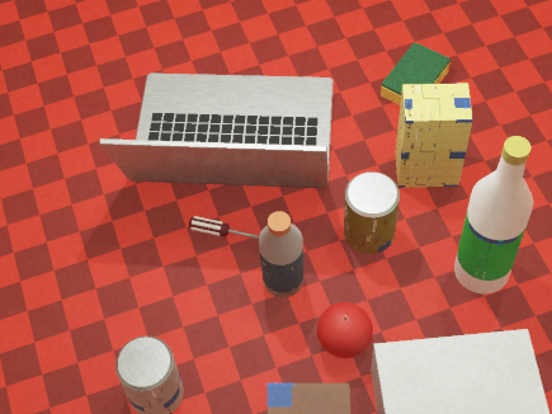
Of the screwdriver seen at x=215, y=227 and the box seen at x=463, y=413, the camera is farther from the screwdriver.
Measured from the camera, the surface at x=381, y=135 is 1.51 m away.
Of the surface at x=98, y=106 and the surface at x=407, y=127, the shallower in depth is the surface at x=407, y=127.
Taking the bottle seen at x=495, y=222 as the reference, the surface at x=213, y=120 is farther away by 0.32 m.
